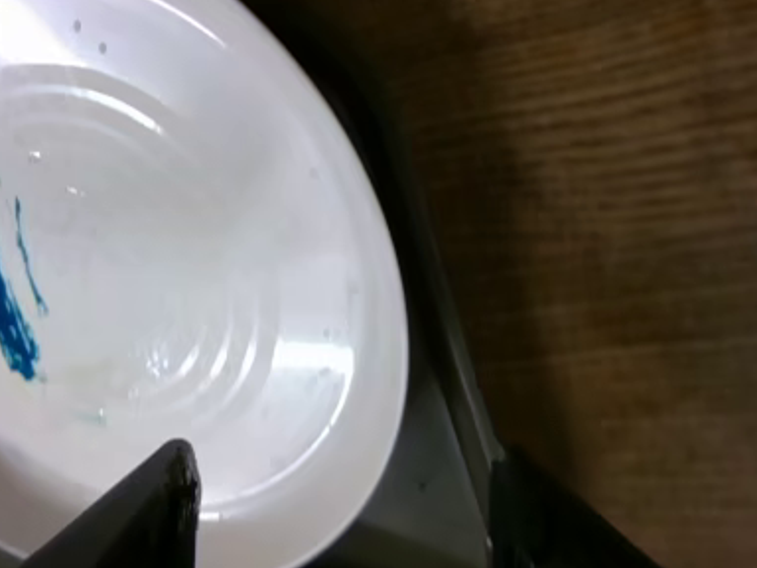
How far is the small round white plate at (115, 330) from my fingertips? (Unit: cm) Use a full sentence. The small round white plate at (115, 330) sits 10.4 cm from the gripper's fingertips.
